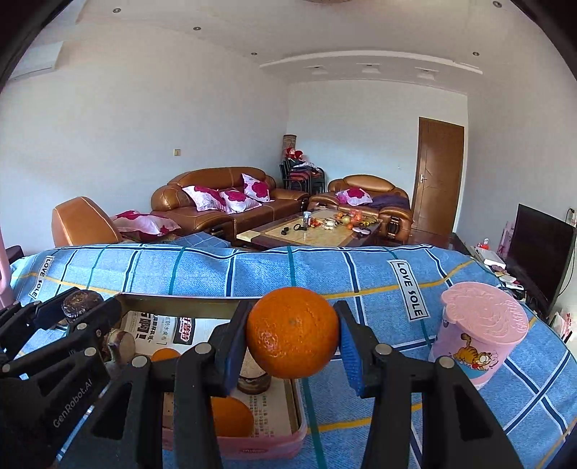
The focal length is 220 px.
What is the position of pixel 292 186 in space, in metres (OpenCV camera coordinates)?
(0.028, -1.091, 3.820)

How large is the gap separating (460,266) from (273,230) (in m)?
1.442

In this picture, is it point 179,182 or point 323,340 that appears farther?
point 179,182

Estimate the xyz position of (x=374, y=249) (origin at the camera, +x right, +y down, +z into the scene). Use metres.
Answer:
(0.130, 0.001, 0.329)

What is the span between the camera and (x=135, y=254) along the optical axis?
0.273 m

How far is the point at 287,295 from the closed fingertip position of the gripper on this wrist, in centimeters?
2.8

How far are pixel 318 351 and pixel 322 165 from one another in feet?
14.296

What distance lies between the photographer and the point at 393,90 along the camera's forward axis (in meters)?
3.039

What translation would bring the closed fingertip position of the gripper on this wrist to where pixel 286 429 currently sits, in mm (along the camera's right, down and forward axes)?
(-5, 103, 0)

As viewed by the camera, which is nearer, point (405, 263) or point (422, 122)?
point (405, 263)

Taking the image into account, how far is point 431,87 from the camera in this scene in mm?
2678

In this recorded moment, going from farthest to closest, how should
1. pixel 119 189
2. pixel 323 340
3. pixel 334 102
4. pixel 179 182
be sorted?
pixel 334 102 → pixel 179 182 → pixel 119 189 → pixel 323 340

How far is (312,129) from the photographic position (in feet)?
12.956

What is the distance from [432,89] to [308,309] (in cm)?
474.9

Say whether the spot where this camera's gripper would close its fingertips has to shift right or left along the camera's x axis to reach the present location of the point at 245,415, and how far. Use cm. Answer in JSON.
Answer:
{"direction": "left", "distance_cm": 3.3}

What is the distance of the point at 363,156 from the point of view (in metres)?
3.711

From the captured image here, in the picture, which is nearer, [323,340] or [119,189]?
[323,340]

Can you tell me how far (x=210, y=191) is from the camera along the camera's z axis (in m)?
2.208

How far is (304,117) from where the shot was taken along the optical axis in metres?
3.941

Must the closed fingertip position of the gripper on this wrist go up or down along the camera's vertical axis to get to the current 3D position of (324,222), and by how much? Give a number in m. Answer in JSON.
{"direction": "up", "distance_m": 0.252}

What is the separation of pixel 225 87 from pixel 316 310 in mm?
3602

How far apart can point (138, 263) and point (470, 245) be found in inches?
153.48

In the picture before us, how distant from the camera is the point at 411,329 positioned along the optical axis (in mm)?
230

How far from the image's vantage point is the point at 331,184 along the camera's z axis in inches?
146.38

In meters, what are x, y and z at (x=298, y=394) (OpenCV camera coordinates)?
(0.005, 0.095, 0.121)

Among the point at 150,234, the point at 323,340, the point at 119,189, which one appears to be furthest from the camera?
the point at 119,189

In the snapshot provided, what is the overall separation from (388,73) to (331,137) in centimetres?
175.4
